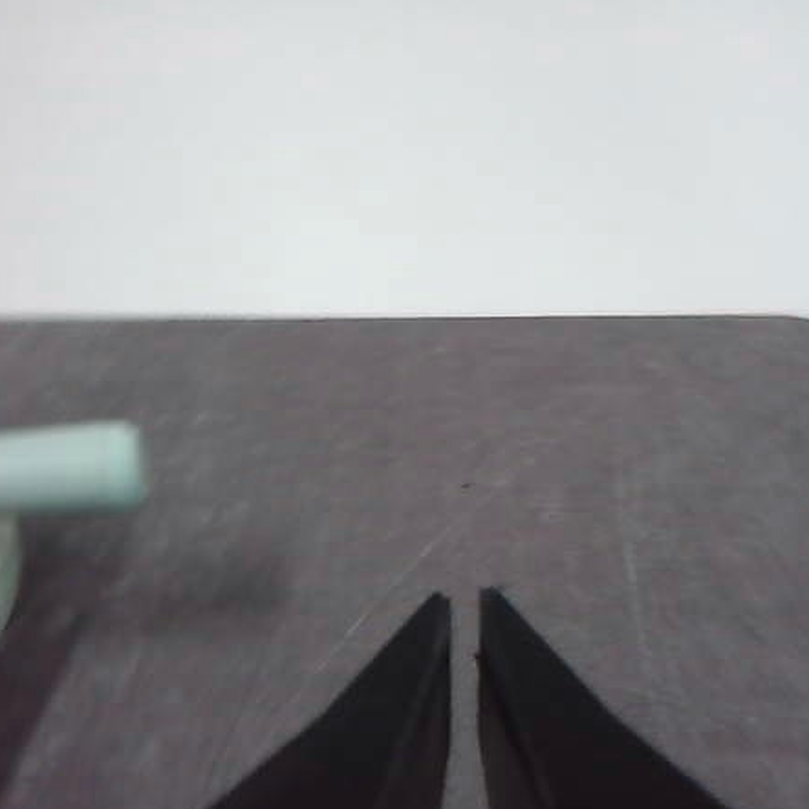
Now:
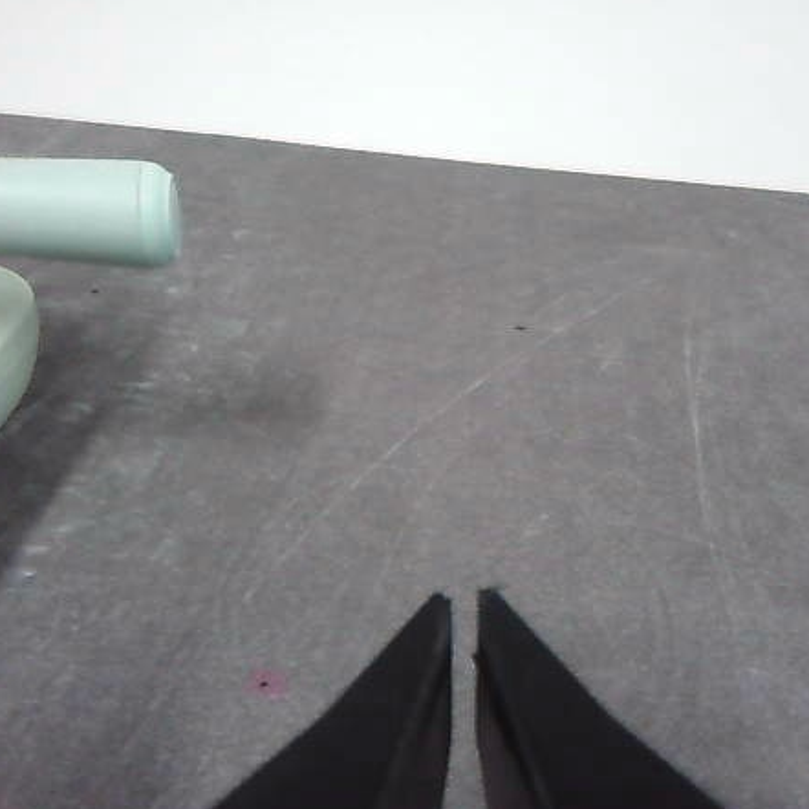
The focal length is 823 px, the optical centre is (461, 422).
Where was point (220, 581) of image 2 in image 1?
[201, 785]
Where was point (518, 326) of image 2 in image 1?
[464, 484]
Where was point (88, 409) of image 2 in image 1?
[69, 618]
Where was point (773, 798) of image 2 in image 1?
out of view
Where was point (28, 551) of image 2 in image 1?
[23, 772]
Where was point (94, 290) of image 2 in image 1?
hidden
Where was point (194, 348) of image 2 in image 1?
[165, 543]
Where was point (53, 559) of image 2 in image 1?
[47, 777]
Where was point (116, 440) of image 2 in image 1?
[96, 648]
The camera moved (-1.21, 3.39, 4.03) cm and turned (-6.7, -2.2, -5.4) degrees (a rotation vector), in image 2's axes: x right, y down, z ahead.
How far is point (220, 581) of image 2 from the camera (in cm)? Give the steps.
In image 1: (201, 785)
Lens distortion: small
Without the rotation = (201, 785) rotated by (6.7, 2.2, 5.4) degrees = (218, 649)
Parallax in y = 649 − 581 = 68 px
Pixels from centre = 649 − 422 = 227 px
Depth = (focal length × move down − pixels from centre × move ahead) / parallax = (823 × 3.39 − 227 × 4.03) / 68 = (2789.97 − 914.81) / 68 = 1875.16 / 68 = 27.6 cm
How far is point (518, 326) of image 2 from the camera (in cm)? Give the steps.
In image 1: (464, 484)
Lens distortion: small
Without the rotation = (464, 484) rotated by (6.7, 2.2, 5.4) degrees = (494, 389)
Parallax in y = 389 − 326 = 63 px
Pixels from centre = 389 − 422 = -33 px
Depth = (focal length × move down − pixels from centre × move ahead) / parallax = (823 × 3.39 − (-33) × 4.03) / 63 = (2789.97 − (-132.99)) / 63 = 2922.96 / 63 = 46.4 cm
